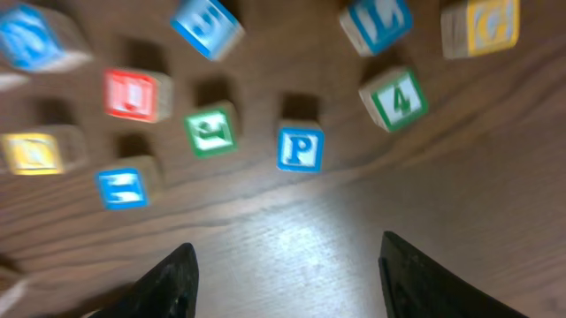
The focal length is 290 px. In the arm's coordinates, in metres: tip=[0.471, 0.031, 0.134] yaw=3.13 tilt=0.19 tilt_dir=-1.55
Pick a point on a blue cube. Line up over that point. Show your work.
Blue cube: at (302, 140)
Going straight down, the gripper lands at: (282, 170)
Offset right in the picture ≈ 0.014 m
Offset up in the picture ≈ 0.021 m
Picture right, in the arm's axes = (cos(yaw), sin(yaw)) = (cos(3.13), sin(3.13)) = (-1.000, 0.012)
Picture up, in the arm's axes = (-sin(yaw), cos(yaw)) = (-0.012, -1.000)
Move = offset right * picture right + offset up * picture up = 0.014 * (-1.000, 0.012) + 0.021 * (-0.012, -1.000) = (-0.014, -0.021) m
Target = tip + move = (0.471, 0.031) + (-0.014, -0.021) = (0.457, 0.010) m
Length of the move = sqrt((-0.014)^2 + (-0.021)^2) = 0.025 m
Lined up before moving (within 0.02 m)? 0.025 >= 0.02, so no
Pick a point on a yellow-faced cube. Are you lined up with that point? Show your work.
Yellow-faced cube: at (480, 21)
Going straight down, the gripper lands at: (282, 170)
Offset right in the picture ≈ 0.120 m
Offset up in the picture ≈ 0.096 m
Picture right, in the arm's axes = (cos(yaw), sin(yaw)) = (cos(3.13), sin(3.13)) = (-1.000, 0.012)
Picture up, in the arm's axes = (-sin(yaw), cos(yaw)) = (-0.012, -1.000)
Move = offset right * picture right + offset up * picture up = 0.120 * (-1.000, 0.012) + 0.096 * (-0.012, -1.000) = (-0.121, -0.095) m
Target = tip + move = (0.471, 0.031) + (-0.121, -0.095) = (0.350, -0.064) m
Length of the move = sqrt((-0.121)^2 + (-0.095)^2) = 0.154 m
Lined up (within 0.02 m)? 0.154 >= 0.02, so no
